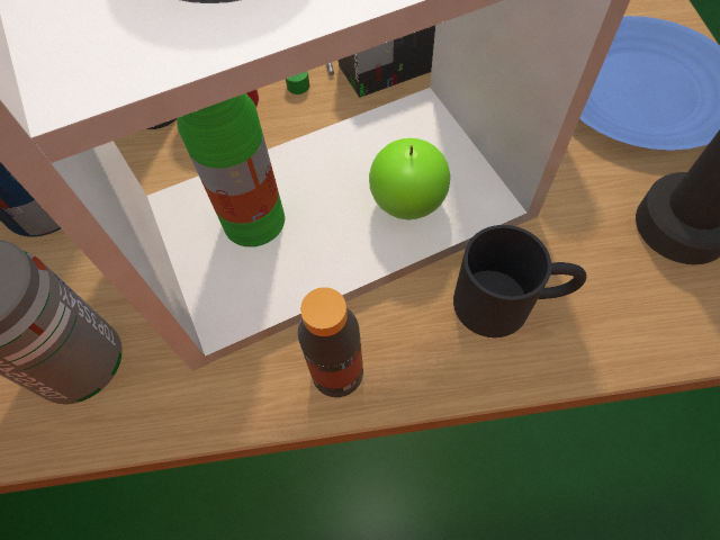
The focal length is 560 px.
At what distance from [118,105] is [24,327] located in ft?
0.656

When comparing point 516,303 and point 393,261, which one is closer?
point 516,303

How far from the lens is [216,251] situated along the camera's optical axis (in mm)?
524

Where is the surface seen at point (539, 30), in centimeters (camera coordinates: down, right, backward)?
(-17.5, 13.1, -40.9)

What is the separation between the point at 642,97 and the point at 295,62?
19.52 inches

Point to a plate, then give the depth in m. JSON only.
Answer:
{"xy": [657, 87], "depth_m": 0.622}

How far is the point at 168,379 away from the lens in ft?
1.581

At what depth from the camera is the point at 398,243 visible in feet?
1.709

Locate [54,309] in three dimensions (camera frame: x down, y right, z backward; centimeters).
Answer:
(2.8, -21.2, -38.8)

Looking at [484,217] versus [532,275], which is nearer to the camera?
[532,275]

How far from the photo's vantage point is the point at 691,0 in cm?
202.1

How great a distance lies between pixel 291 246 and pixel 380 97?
0.740 feet

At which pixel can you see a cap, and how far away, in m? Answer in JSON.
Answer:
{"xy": [298, 83], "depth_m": 0.629}

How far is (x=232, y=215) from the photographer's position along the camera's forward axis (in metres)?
0.480

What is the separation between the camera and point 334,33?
0.266 meters

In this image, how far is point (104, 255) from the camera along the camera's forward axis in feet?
1.043

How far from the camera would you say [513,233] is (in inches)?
18.06

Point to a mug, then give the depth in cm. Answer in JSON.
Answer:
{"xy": [506, 273], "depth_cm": 51.3}

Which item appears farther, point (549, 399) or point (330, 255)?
point (330, 255)

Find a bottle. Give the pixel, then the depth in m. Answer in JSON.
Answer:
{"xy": [331, 342], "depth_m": 0.378}

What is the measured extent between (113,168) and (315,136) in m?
0.226
